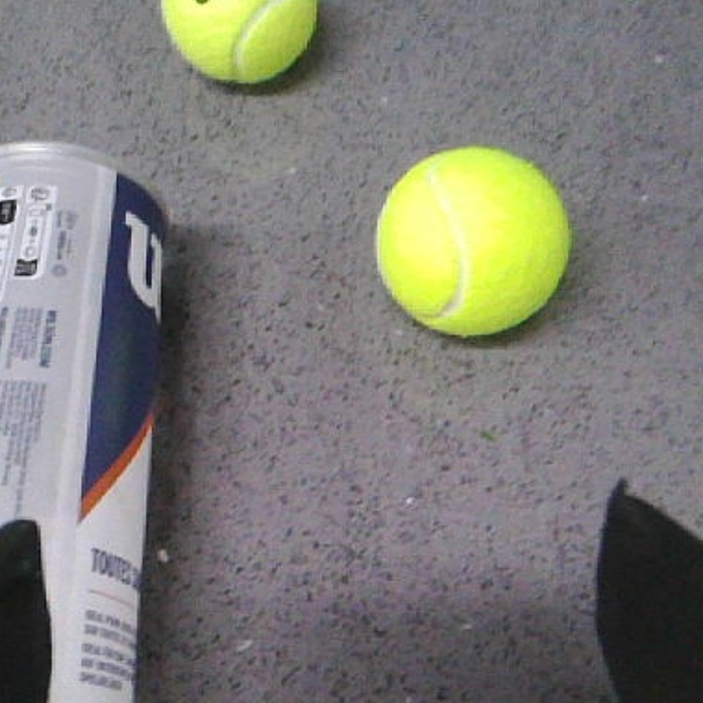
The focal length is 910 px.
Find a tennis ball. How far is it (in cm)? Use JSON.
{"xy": [474, 235], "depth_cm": 29.3}
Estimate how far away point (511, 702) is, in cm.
27.0
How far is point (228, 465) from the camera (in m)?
0.316
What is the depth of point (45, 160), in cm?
30.2
